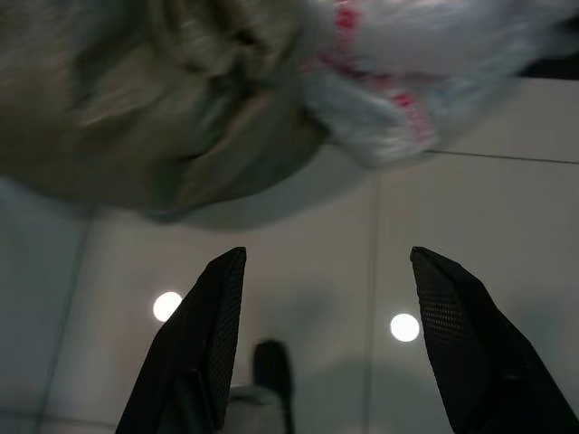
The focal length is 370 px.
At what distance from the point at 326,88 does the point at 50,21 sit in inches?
16.53

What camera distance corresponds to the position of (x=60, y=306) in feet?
2.373

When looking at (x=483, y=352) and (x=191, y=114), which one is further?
(x=191, y=114)

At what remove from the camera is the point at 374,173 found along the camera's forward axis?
70.6 centimetres

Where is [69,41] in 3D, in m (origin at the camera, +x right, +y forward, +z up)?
(-0.215, 0.355, 0.167)

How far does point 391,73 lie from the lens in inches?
23.80

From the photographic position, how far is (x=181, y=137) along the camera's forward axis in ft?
1.381

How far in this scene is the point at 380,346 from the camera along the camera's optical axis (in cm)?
61.3

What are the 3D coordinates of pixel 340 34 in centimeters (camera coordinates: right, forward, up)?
(7.6, 55.0, 26.8)

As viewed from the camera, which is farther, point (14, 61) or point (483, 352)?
point (14, 61)

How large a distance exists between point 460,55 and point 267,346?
55.7cm

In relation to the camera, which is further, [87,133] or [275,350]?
[275,350]

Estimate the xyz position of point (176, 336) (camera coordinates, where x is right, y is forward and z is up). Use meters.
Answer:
(-0.024, 0.078, -0.026)

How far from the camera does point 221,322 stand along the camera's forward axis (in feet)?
0.257

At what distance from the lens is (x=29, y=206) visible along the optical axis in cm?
81.9

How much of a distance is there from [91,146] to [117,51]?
0.105 m

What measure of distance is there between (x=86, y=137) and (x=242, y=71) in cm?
18.3

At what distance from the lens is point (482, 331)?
74 mm

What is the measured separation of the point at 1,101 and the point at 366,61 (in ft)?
1.582

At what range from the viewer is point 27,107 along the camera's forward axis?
1.220 ft

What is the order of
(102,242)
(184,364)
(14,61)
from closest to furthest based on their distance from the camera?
(184,364)
(14,61)
(102,242)

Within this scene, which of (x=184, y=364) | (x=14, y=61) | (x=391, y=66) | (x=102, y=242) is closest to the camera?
(x=184, y=364)

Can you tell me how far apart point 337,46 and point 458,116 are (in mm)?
281
